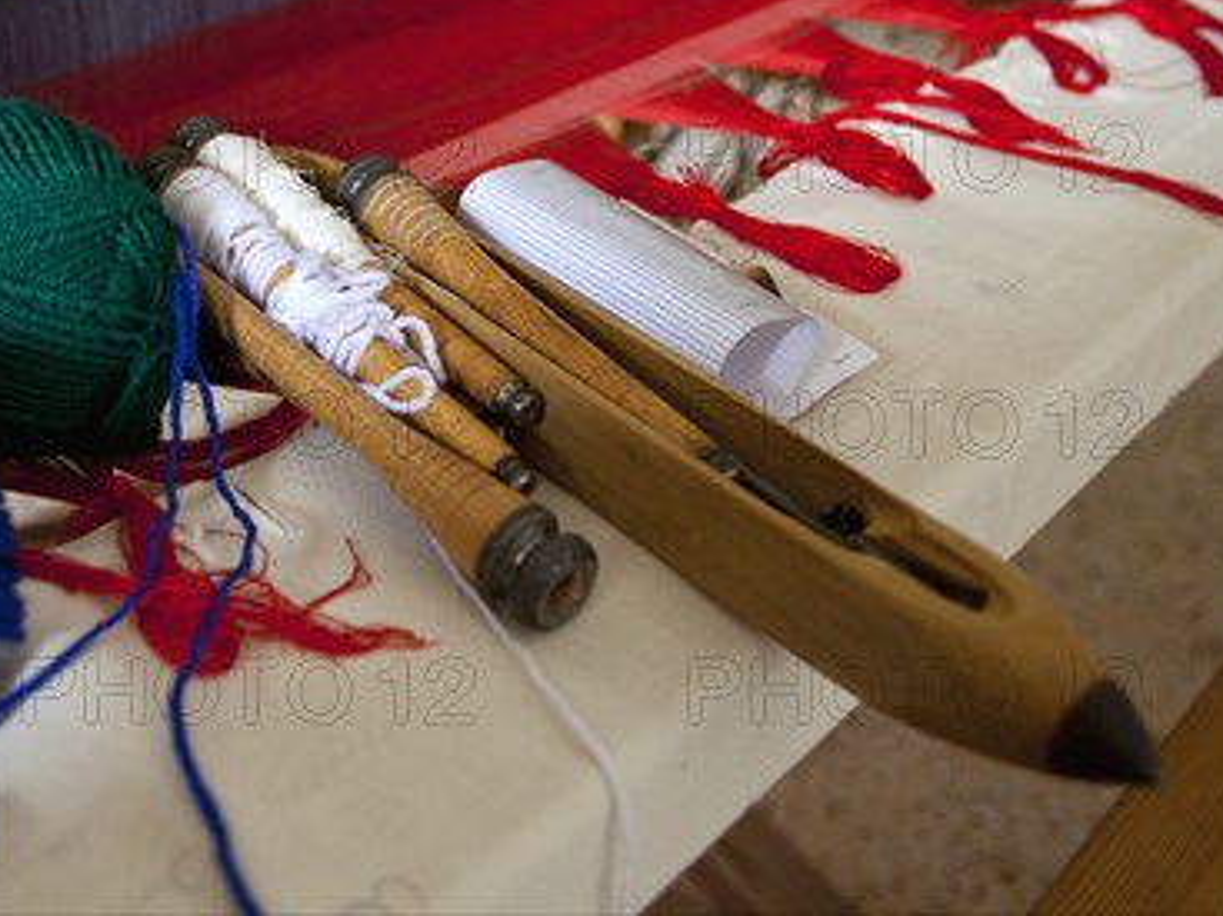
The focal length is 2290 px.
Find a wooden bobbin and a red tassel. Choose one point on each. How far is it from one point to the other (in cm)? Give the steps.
Wooden bobbin: at (421, 474), depth: about 46.0 cm
Red tassel: at (198, 587), depth: about 46.6 cm
Gap in the image plane: about 5.1 cm
Depth gap = 46.6 - 46.0 = 0.6 cm
Distance = sqrt(gap in the image plane^2 + depth gap^2) = sqrt(5.1^2 + 0.6^2) = 5.1 cm
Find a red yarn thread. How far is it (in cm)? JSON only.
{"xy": [1068, 164], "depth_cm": 64.4}
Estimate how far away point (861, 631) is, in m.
0.430
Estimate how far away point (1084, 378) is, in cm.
55.0
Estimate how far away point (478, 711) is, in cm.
43.9
